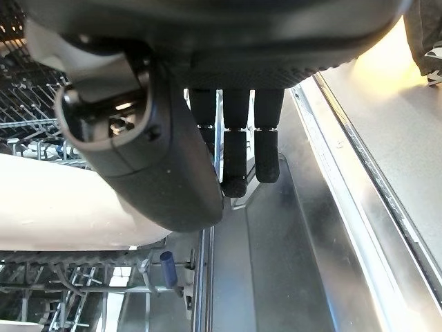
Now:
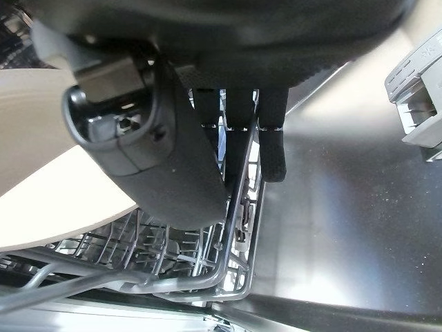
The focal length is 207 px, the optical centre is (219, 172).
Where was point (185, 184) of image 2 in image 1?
on the gripper
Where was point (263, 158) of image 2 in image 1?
moved
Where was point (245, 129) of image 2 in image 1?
moved
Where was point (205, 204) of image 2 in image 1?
on the gripper
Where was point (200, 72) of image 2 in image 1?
on the gripper
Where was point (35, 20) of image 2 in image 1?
on the gripper
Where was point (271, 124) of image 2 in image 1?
moved
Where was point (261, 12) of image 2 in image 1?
on the gripper
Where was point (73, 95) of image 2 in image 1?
on the gripper
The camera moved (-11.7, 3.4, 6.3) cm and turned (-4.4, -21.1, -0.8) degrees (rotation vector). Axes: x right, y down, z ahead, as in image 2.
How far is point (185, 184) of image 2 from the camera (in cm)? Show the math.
Same point in image 1: it moves with the camera, so can't triangulate
Estimated depth ~ 6.6 cm
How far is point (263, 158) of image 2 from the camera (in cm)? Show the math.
Same point in image 1: it moved, so can't triangulate
Estimated depth ~ 13.4 cm
